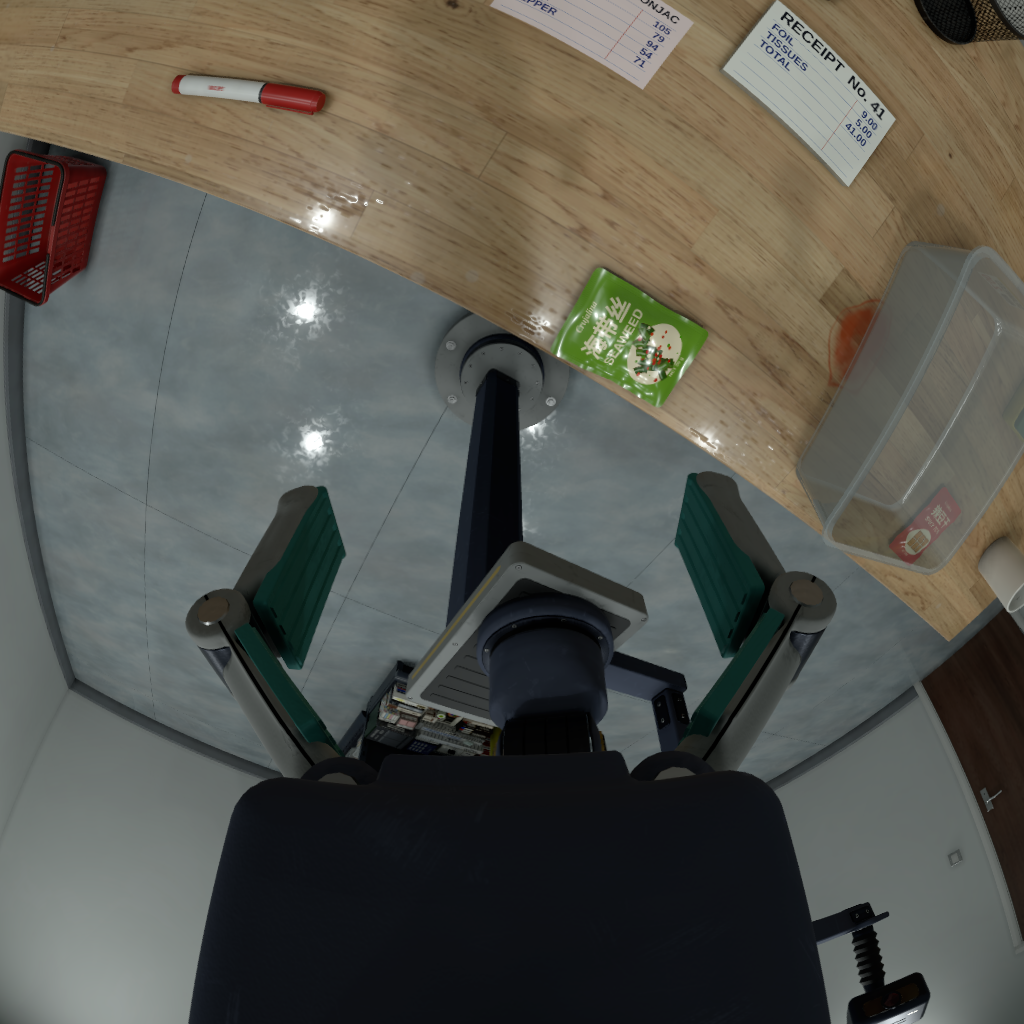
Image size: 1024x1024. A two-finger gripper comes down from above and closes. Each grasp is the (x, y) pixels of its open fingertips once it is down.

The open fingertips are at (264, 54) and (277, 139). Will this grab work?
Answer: Yes

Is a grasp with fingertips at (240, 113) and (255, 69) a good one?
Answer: Yes

